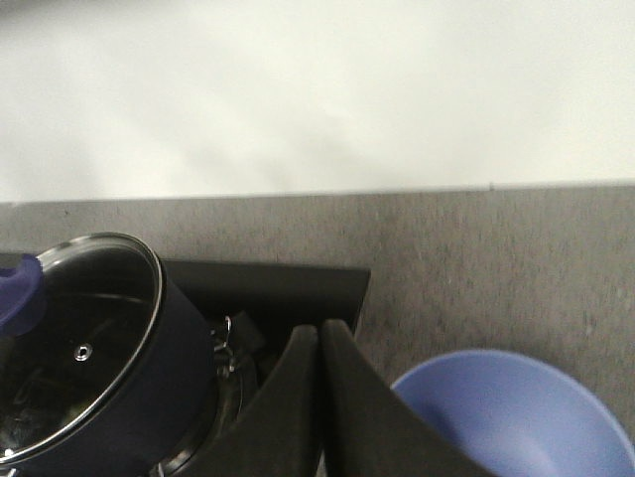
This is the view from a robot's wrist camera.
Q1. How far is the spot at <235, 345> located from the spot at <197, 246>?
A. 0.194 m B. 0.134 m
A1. A.

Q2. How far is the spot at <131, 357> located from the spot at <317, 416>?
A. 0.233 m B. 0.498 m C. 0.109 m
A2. A.

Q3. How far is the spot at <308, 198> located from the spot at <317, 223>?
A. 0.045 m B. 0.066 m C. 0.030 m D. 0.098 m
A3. A.

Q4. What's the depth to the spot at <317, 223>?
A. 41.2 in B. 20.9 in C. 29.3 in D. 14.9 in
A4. B.

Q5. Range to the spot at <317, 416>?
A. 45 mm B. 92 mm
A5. B.

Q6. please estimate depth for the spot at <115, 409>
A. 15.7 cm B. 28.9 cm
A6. B.

